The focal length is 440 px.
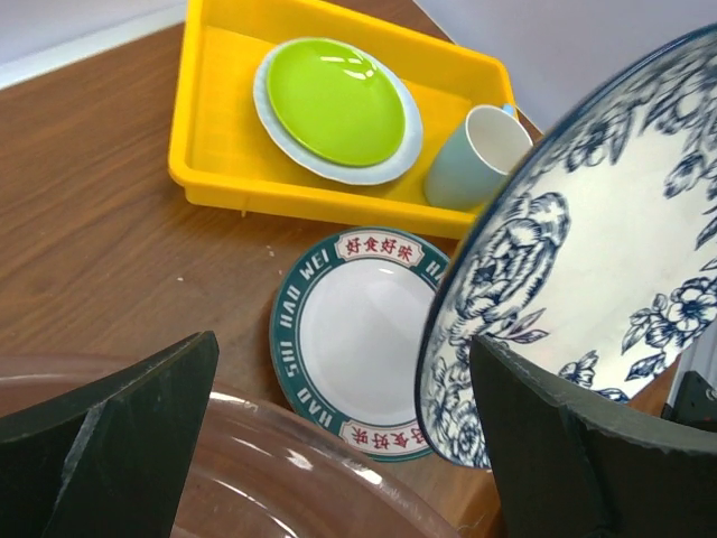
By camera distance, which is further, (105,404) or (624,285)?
(624,285)

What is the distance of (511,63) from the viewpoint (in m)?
0.664

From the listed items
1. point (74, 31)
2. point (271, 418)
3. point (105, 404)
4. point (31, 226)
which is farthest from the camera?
point (74, 31)

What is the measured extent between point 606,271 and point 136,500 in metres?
0.198

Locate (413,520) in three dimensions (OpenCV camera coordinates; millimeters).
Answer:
(23, 120, 210)

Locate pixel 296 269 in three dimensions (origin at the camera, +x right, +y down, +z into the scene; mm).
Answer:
(-57, -3, 360)

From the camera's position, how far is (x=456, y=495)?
38.9 centimetres

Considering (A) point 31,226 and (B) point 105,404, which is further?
(A) point 31,226

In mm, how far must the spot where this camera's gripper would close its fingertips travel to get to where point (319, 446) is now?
82

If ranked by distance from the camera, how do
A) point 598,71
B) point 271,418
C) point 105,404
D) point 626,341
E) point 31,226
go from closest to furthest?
1. point 105,404
2. point 271,418
3. point 626,341
4. point 31,226
5. point 598,71

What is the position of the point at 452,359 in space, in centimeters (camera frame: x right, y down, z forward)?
(3.4, 3.4, 17.1)

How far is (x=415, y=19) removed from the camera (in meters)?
0.618

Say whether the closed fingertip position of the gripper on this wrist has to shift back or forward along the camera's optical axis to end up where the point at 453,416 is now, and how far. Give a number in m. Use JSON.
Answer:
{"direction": "forward", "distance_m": 0.037}

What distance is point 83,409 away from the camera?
8.2 centimetres

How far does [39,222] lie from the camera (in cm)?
33.6

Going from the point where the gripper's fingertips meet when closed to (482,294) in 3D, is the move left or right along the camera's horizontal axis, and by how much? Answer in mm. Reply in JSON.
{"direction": "right", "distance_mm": 52}

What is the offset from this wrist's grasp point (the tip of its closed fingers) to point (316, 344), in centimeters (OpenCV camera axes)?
(-3.2, 3.5, 21.2)

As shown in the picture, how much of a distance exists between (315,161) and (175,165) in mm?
128

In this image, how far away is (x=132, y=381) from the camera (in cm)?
9.8

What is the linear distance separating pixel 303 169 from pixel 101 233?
0.619ft

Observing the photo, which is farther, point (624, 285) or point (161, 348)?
point (161, 348)

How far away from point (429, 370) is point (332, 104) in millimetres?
355

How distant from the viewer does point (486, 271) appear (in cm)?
15.7

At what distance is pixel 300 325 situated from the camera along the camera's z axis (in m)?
0.358

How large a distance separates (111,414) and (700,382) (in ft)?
2.253

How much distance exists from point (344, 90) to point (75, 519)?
448 mm

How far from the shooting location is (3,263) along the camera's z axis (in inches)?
12.47
